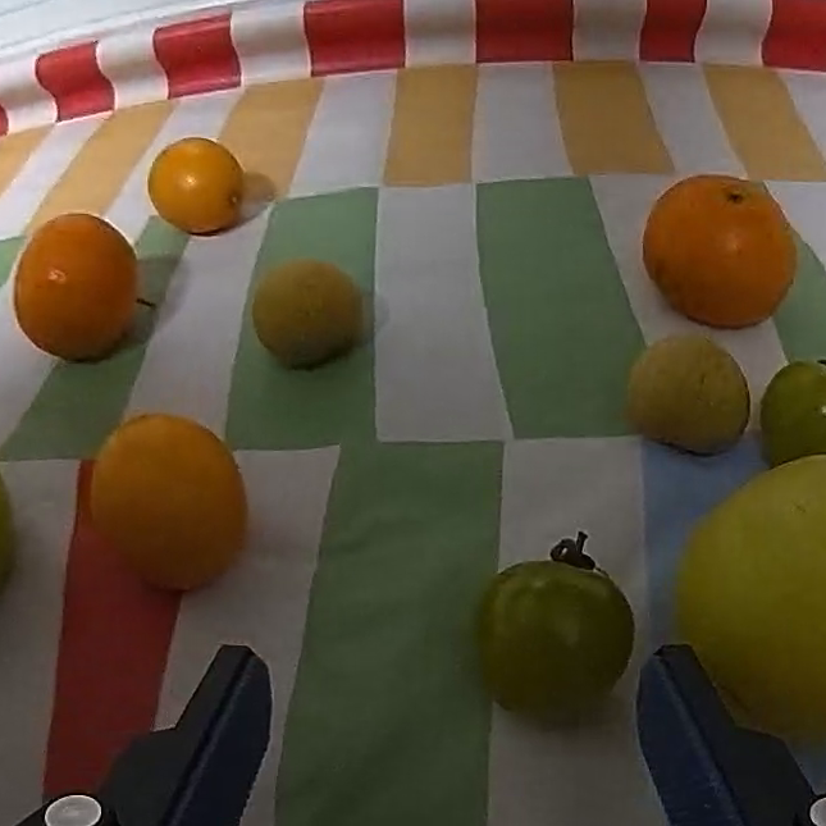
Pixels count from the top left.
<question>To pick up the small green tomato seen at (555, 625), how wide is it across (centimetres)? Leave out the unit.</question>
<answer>2.7</answer>
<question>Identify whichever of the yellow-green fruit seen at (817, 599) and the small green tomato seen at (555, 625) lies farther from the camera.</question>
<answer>small green tomato</answer>
